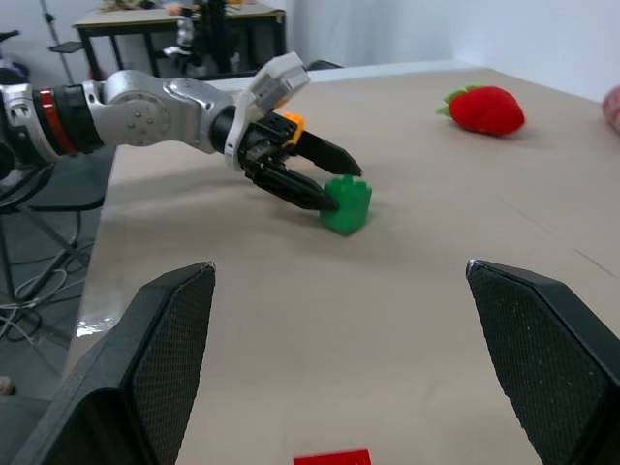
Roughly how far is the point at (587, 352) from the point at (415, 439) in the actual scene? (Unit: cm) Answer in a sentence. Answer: A string stretched from the point at (587, 352) to the point at (415, 439) would measure 14.8 cm.
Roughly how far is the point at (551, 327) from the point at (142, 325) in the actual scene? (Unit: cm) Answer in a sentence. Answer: A string stretched from the point at (551, 327) to the point at (142, 325) would measure 7.3 cm.
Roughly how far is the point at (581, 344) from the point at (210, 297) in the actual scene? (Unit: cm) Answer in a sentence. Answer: A string stretched from the point at (581, 344) to the point at (210, 297) would measure 7.8 cm.
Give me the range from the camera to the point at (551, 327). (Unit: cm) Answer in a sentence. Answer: The z-distance from the camera to the point at (551, 327) is 6.8 cm.
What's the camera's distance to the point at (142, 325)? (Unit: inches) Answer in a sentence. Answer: Seen from the camera, the point at (142, 325) lies at a depth of 2.6 in.
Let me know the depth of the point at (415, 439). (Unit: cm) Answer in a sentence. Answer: Relative to the camera, the point at (415, 439) sits at a depth of 18.4 cm.
